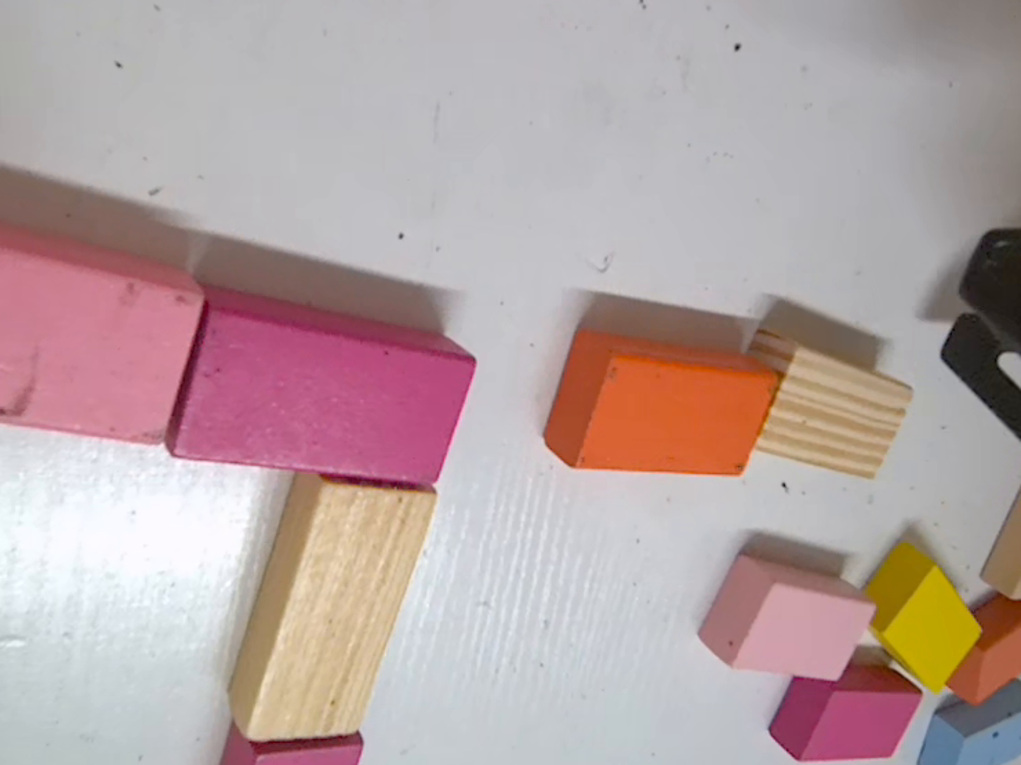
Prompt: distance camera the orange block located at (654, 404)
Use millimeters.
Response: I'd say 228 mm.

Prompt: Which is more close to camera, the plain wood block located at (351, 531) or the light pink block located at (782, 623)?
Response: It's the plain wood block.

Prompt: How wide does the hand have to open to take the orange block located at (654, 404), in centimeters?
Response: The orange block located at (654, 404): about 3 cm.

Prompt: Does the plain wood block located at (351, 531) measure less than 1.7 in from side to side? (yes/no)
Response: Yes.

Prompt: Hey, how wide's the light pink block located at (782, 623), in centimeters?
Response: Around 3 cm, I'd say.

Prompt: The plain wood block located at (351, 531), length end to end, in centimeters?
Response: It comes to about 6 cm.

